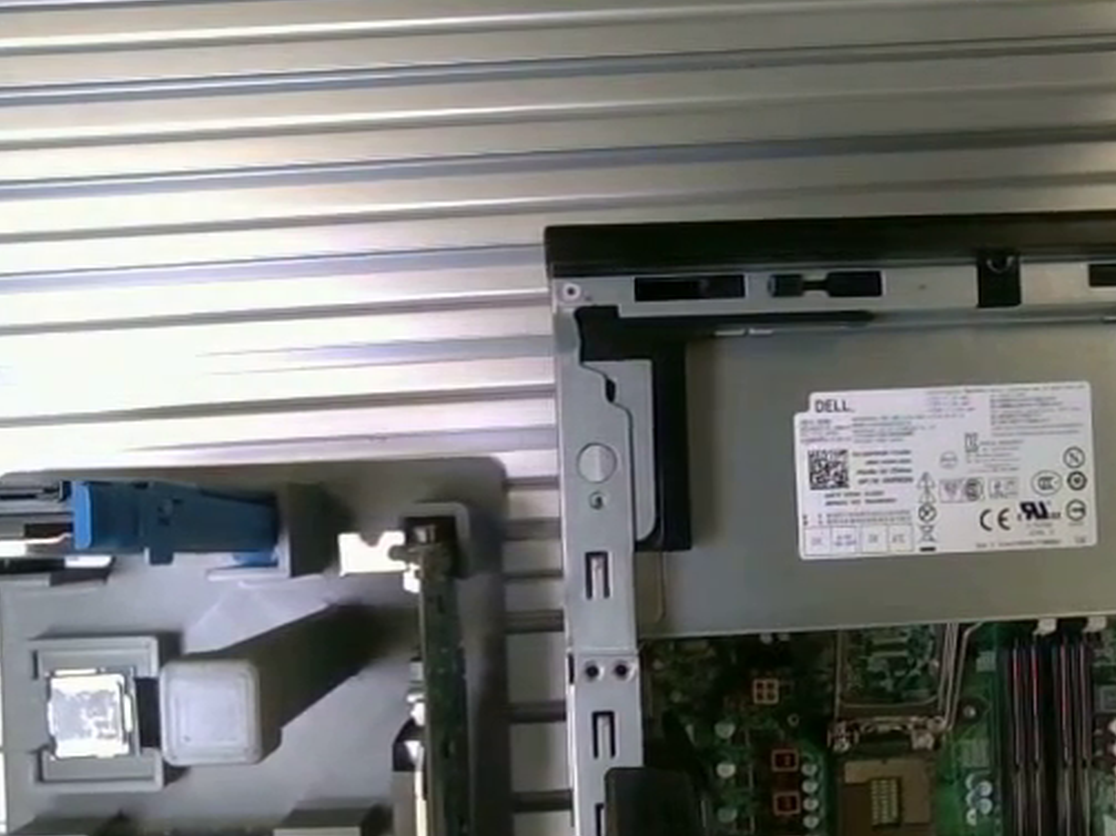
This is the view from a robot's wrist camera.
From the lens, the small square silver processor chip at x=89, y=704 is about 14.2 in away.
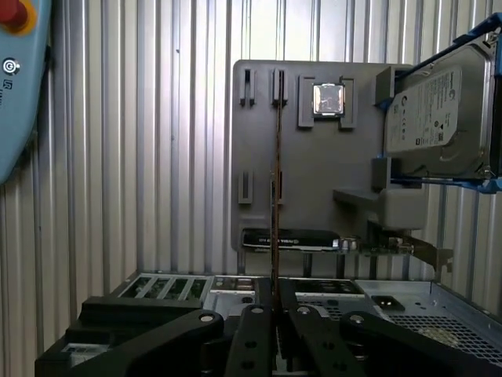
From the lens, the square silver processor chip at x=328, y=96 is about 13.1 in away.
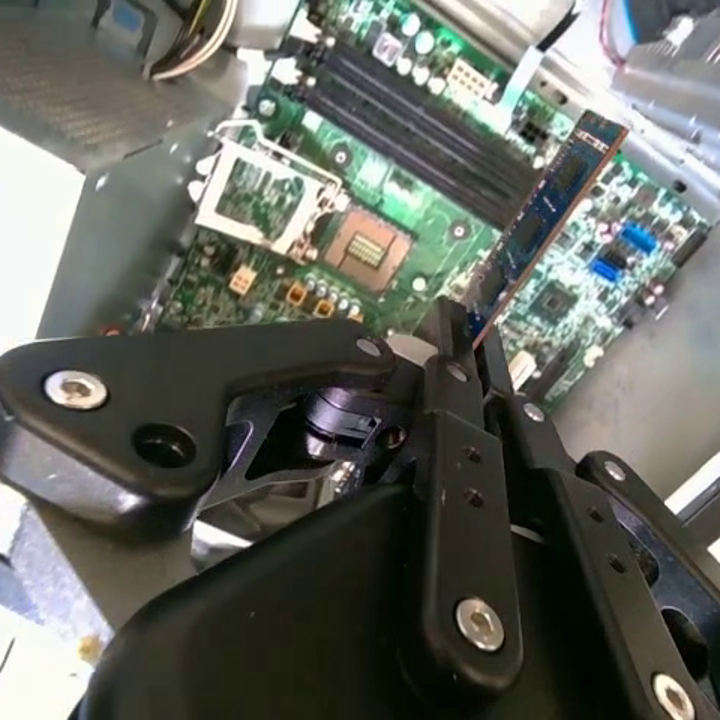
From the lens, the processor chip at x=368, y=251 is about 13.3 in away.
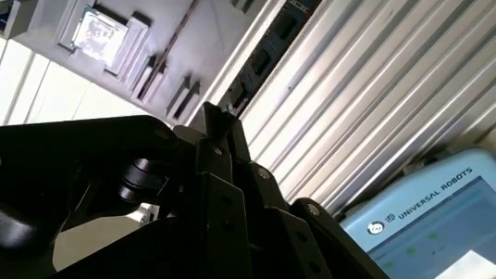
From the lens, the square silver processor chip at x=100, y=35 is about 11.8 in away.
